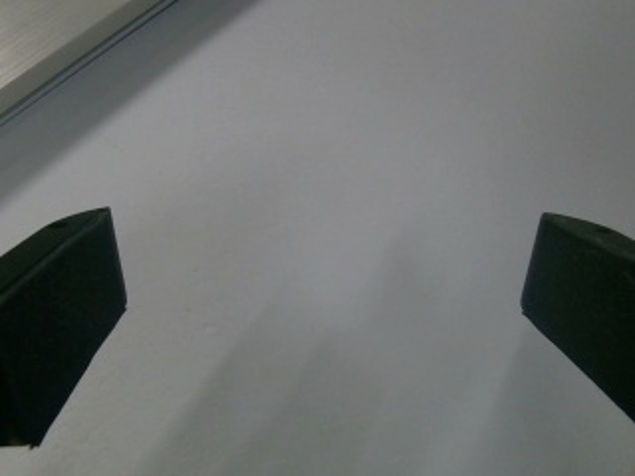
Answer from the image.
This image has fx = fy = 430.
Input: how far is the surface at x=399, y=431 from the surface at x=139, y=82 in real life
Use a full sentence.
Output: distance from the surface at x=139, y=82 to the surface at x=399, y=431 is roughly 18.9 centimeters
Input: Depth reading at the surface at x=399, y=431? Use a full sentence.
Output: In camera coordinates, the surface at x=399, y=431 has a depth of 12.5 centimeters.
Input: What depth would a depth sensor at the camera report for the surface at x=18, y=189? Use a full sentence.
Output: The surface at x=18, y=189 lies at roughly 17.0 centimeters from the camera.
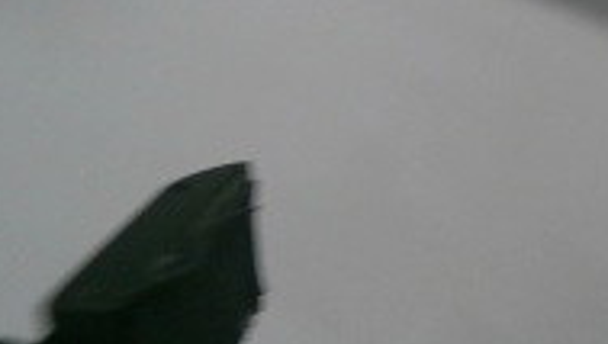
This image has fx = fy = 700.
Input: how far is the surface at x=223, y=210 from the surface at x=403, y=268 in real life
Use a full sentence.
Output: distance from the surface at x=403, y=268 to the surface at x=223, y=210 is roughly 9.9 centimeters
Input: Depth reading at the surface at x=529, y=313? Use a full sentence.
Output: In camera coordinates, the surface at x=529, y=313 has a depth of 16.0 centimeters.
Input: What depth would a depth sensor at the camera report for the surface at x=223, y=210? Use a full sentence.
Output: The surface at x=223, y=210 lies at roughly 8.5 centimeters from the camera.
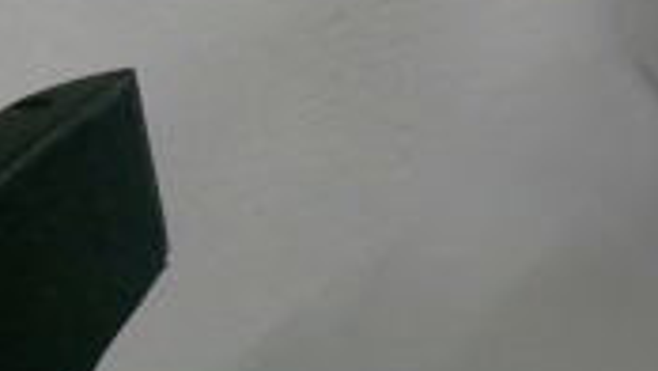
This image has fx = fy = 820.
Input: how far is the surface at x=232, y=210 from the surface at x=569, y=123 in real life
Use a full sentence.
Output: distance from the surface at x=569, y=123 to the surface at x=232, y=210 is roughly 5.7 centimeters
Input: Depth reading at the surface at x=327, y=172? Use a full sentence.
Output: In camera coordinates, the surface at x=327, y=172 has a depth of 13.8 centimeters.
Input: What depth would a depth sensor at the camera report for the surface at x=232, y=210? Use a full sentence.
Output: The surface at x=232, y=210 lies at roughly 13.8 centimeters from the camera.
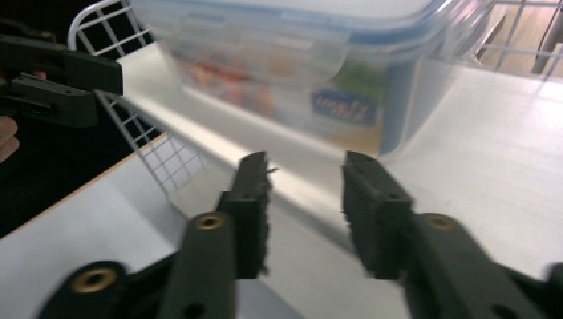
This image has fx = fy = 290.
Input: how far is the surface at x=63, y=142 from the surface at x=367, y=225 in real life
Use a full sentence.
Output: distance from the surface at x=367, y=225 to the surface at x=63, y=142 is roughly 132.6 centimeters
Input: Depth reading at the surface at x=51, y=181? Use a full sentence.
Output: In camera coordinates, the surface at x=51, y=181 has a depth of 110.8 centimeters.
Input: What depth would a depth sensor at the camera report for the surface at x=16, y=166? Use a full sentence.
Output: The surface at x=16, y=166 lies at roughly 101.6 centimeters from the camera.
